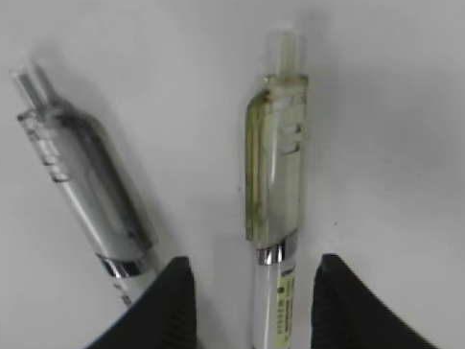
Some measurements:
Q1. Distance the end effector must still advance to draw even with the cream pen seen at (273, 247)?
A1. Approximately 1.1 centimeters

